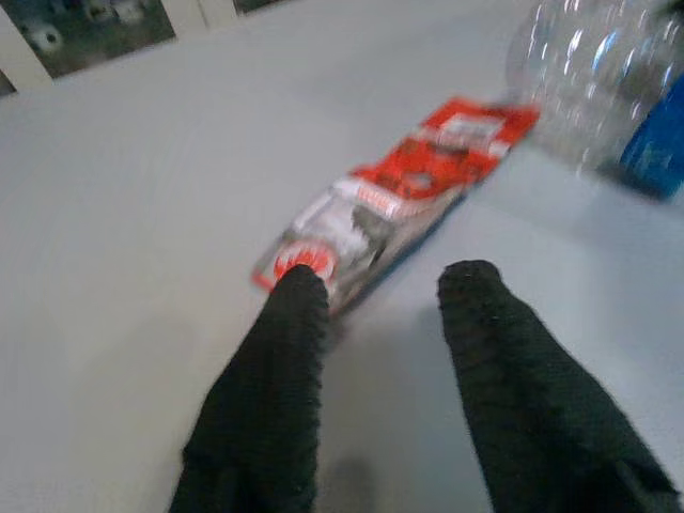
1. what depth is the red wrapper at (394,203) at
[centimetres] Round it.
Roughly 20 centimetres from the viewpoint.
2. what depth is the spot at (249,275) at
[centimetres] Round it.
Roughly 20 centimetres from the viewpoint.
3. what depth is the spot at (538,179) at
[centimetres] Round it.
Roughly 21 centimetres from the viewpoint.
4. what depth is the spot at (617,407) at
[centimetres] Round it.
Roughly 6 centimetres from the viewpoint.
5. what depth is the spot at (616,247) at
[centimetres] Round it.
Roughly 17 centimetres from the viewpoint.
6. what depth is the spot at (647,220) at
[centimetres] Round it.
Roughly 18 centimetres from the viewpoint.
